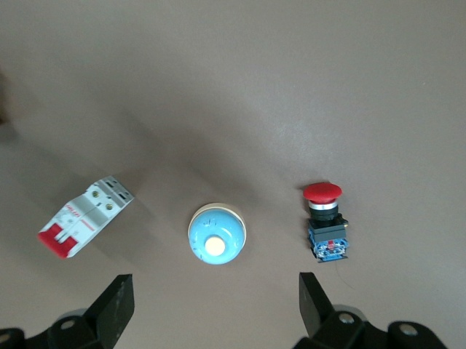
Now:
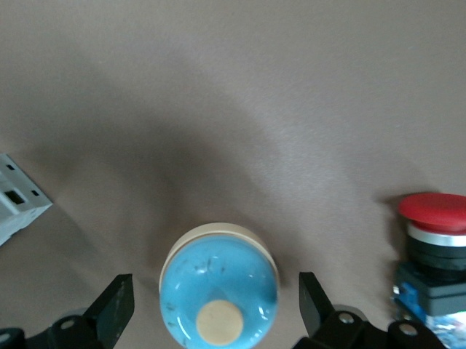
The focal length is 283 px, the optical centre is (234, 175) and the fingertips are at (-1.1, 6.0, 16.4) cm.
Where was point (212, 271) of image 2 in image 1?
[211, 225]
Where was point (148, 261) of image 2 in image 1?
[182, 221]
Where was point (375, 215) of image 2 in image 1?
[295, 195]
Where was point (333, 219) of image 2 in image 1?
[273, 198]
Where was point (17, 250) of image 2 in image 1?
[119, 221]
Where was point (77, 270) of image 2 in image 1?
[148, 228]
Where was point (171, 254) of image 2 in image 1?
[193, 217]
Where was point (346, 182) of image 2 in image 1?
[278, 179]
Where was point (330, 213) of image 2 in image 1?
[271, 195]
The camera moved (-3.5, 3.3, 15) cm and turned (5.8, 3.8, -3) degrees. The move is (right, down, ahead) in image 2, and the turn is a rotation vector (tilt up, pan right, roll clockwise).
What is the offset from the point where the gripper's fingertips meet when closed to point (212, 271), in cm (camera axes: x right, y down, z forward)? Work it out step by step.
In image 1: (211, 225)
Lens distortion: small
With the camera's turn undone = (211, 225) rotated by (-5.8, -3.8, 3) degrees = (188, 254)
Shift in x = 188 − 212 = -24 px
Pixels from centre = 188 − 234 = -46 px
Depth = (focal length × move right − pixels from centre × move ahead) / shift = (283 × (-3.5) − (-46) × 15) / (-24) = (-990.5 − (-690)) / (-24) = -300.5 / (-24) = 12.5 cm
Right of the camera = (x − centre x) × depth / focal length = (212 − 234) × 12.5 / 283 = -1.0 cm
Down from the camera = (y − centre y) × depth / focal length = (271 − 175) × 12.5 / 283 = 4.2 cm
Offset = (right, down, depth) − fingertips = (-1.0, 4.2, 12.5) − (-1.1, 6.0, 16.4) = (0.1, -1.8, -3.9) cm
Is that point where the fingertips would close? no
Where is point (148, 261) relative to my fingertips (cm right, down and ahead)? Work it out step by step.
In image 1: (182, 221)
Lens distortion: small
With the camera's turn undone = (182, 221) rotated by (-5.8, -3.8, 3) degrees = (158, 249)
Shift in y = 249 − 261 = -12 px
Pixels from centre = 249 − 175 = 74 px
Depth = (focal length × move down − pixels from centre × move ahead) / shift = (283 × 3.3 − 74 × 15) / (-12) = (933.9 − 1110) / (-12) = -176.1 / (-12) = 14.7 cm
Right of the camera = (x − centre x) × depth / focal length = (148 − 234) × 14.7 / 283 = -4.5 cm
Down from the camera = (y − centre y) × depth / focal length = (261 − 175) × 14.7 / 283 = 4.5 cm
Offset = (right, down, depth) − fingertips = (-4.5, 4.5, 14.7) − (-1.1, 6.0, 16.4) = (-3.4, -1.5, -1.7) cm
Is that point where the fingertips would close? maybe
